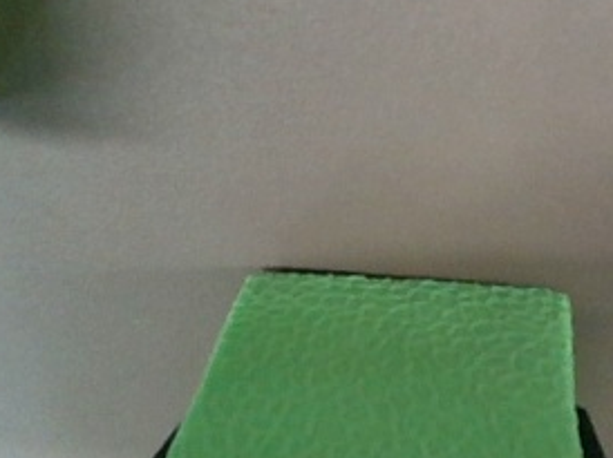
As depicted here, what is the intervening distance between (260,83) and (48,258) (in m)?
0.060

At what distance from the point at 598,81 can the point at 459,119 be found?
24mm

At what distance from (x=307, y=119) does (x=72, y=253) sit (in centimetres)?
5.8

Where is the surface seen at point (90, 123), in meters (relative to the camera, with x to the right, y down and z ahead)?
(-0.038, -0.019, 0.162)

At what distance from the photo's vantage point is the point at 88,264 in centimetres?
17.8

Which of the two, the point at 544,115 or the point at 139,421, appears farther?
the point at 139,421

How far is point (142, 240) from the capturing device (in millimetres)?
172

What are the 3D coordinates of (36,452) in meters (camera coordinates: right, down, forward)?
(-0.059, 0.049, 0.210)

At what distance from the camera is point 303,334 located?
0.483ft

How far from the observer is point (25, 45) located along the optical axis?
157mm

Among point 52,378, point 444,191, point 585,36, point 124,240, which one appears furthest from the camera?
point 52,378

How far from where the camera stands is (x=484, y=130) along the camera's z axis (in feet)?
0.471

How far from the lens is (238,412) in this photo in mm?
133

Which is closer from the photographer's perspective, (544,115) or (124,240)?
(544,115)

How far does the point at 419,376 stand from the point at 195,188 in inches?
2.17

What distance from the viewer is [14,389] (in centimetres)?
20.1

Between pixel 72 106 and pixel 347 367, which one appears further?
pixel 72 106

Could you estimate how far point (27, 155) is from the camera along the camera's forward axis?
0.553 ft

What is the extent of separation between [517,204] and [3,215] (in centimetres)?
9.8

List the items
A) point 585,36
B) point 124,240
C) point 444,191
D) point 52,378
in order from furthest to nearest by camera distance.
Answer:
point 52,378 > point 124,240 > point 444,191 > point 585,36

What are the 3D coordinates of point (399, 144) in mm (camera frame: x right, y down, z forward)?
(16, -15, 149)

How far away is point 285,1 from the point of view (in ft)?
0.461

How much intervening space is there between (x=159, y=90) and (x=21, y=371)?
7.7 cm
